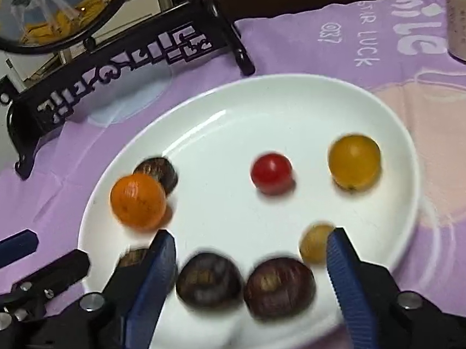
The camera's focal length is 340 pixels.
Counting objects from the left edge of the photo, would the red tomato at (272, 171) be counted before the orange mandarin at (138, 201)? Answer: no
So that the arms' paths don't cross, which object should the right-hand arm in the image handle, the red tomato at (272, 171) or the orange mandarin at (138, 201)? Answer: the red tomato
Which side of the frame, left or right, is free of the yellow fruit at (354, 161)? Answer: left
